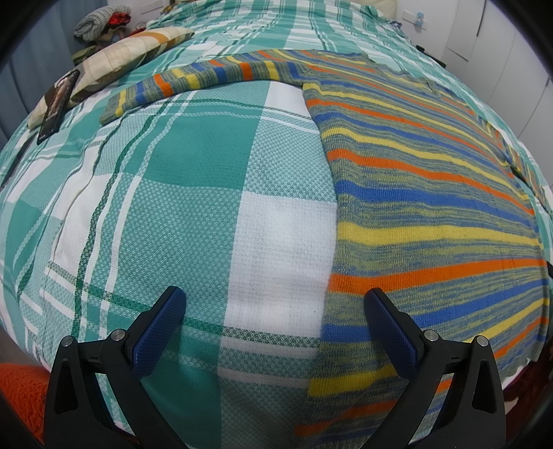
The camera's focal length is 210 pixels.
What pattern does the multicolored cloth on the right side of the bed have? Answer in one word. Stripes
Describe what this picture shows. Two black gripper fingers are held over a bed with a teal and white sheet and a blue, yellow and orange cloth spread on top.
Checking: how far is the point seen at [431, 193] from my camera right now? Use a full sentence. The range from the camera to the point seen at [431, 193] is 12 centimetres.
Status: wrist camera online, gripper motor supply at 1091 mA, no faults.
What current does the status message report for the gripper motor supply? 1091 mA
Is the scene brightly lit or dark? Brightly lit
